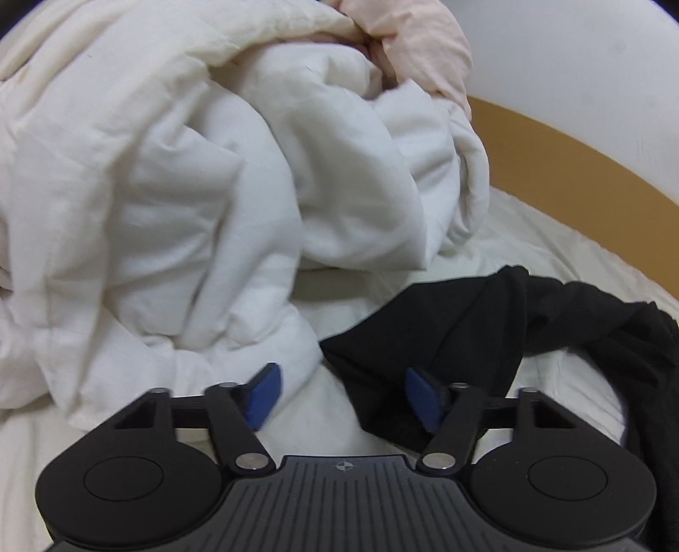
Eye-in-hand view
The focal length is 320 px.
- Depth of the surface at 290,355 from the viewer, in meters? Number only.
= 0.170
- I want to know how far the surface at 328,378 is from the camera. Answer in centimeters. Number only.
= 18.7
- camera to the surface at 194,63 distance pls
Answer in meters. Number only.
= 0.095
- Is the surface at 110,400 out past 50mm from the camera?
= yes
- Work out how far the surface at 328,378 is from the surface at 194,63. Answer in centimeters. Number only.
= 18.1
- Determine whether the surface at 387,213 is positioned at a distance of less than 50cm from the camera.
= yes
